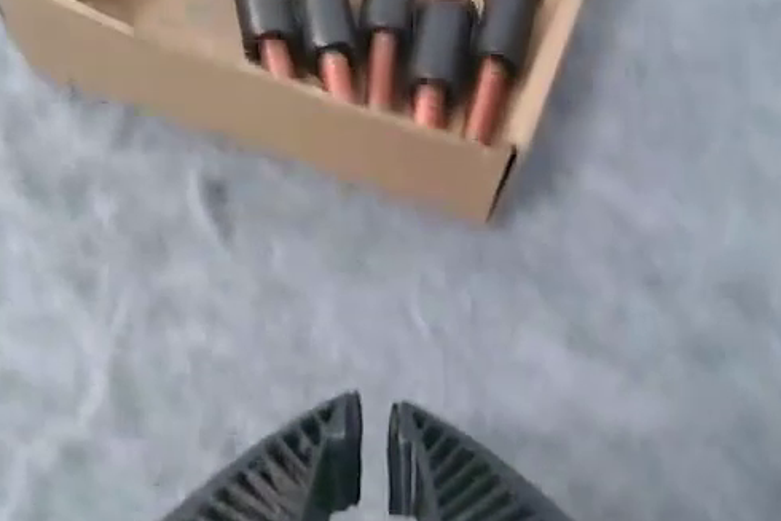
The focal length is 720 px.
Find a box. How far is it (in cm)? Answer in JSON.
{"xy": [254, 123], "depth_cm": 20.7}
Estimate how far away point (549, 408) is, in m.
0.185
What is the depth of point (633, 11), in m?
0.261
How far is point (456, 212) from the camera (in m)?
0.210
